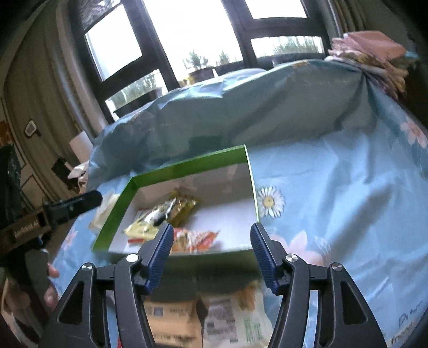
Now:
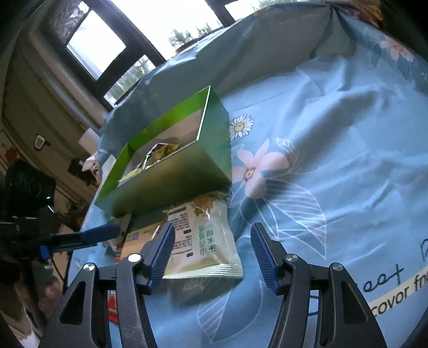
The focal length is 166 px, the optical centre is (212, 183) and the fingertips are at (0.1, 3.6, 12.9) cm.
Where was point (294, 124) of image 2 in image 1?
[329, 221]
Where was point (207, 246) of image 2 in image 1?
[255, 336]
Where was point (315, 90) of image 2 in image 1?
[344, 177]
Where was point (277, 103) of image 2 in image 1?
[308, 183]
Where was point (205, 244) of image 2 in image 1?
[252, 334]
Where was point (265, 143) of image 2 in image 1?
[301, 235]
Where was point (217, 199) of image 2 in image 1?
[256, 289]
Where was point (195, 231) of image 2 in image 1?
[240, 322]
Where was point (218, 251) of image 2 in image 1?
[264, 340]
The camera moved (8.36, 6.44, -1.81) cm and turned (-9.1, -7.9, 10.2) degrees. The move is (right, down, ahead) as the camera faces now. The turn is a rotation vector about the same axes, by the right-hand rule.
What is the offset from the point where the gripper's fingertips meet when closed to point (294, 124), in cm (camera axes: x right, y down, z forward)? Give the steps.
Match in image 1: (329, 221)
Lens distortion: too large to triangulate
Depth ≈ 17.4 cm
Right of the camera ≈ 10.0 cm
Down from the camera ≈ -7.1 cm
Offset = (right, down, depth) - fingertips = (10.0, -7.1, 17.4) - (0.1, 3.6, 12.9) = (9.9, -10.7, 4.5) cm
If I closed now, would that point be between the fingertips? no
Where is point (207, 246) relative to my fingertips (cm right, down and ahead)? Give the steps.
Match in image 1: (255, 336)
Lens distortion: too large to triangulate
Depth ≈ 13.2 cm
Right of the camera ≈ -0.4 cm
Down from the camera ≈ 5.4 cm
Offset = (right, down, depth) - fingertips = (-0.4, 5.4, 13.2) - (0.1, 3.6, 12.9) = (-0.5, 1.8, 0.3) cm
If I closed now, would that point be between the fingertips? maybe
